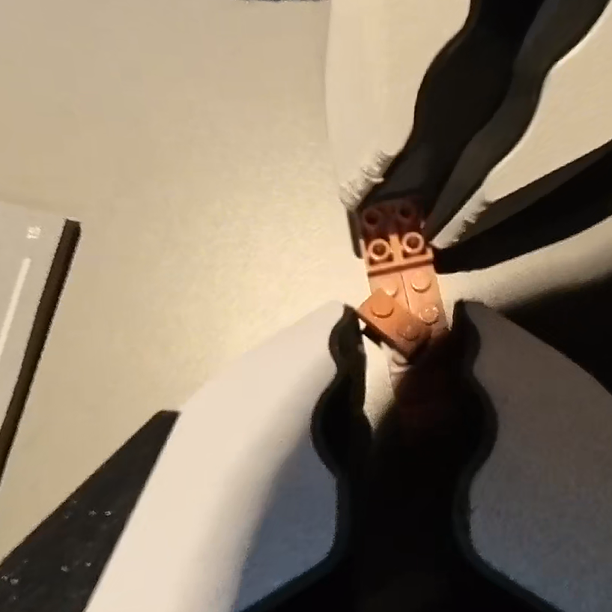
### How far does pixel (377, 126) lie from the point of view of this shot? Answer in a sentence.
Looking through the camera, pixel (377, 126) is about 113 mm away.

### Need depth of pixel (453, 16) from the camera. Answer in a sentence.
Pixel (453, 16) lies at roughly 103 mm from the camera.

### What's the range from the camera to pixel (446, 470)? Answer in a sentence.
Looking through the camera, pixel (446, 470) is about 134 mm away.

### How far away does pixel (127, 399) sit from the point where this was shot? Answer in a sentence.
The camera's distance to pixel (127, 399) comes out to 148 mm.

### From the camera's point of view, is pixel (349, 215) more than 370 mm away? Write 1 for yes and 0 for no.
0

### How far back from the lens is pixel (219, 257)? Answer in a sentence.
The camera sees pixel (219, 257) at a depth of 154 mm.

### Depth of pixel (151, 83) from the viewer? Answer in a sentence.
The depth at pixel (151, 83) is 168 mm.

